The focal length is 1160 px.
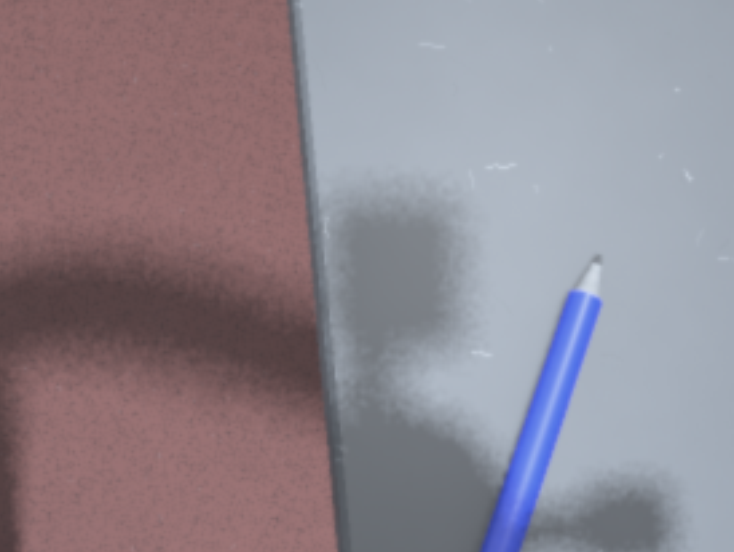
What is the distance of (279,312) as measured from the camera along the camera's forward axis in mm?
1275

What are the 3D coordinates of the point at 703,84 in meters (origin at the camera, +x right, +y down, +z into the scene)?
(0.109, -0.062, 0.370)

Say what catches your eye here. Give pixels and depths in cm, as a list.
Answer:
- pen (515,505): 31.8 cm

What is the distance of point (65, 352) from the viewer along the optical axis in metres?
1.24

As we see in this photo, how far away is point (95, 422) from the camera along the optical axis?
48.30 inches

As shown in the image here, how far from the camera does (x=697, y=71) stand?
371 mm

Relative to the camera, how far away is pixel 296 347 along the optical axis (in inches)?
49.85

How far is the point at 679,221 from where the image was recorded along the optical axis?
1.170 feet

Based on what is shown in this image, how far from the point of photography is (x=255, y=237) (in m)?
1.29

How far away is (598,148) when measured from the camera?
1.183 ft

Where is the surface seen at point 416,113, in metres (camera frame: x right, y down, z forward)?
(0.016, -0.049, 0.358)
